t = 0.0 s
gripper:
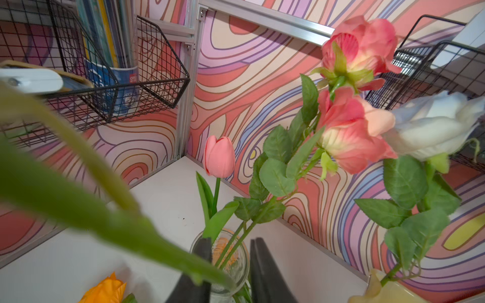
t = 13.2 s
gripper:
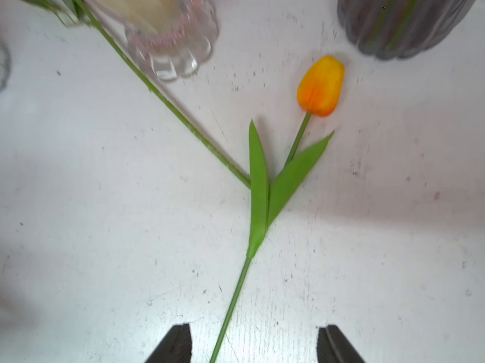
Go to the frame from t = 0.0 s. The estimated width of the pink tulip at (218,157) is 4 centimeters.
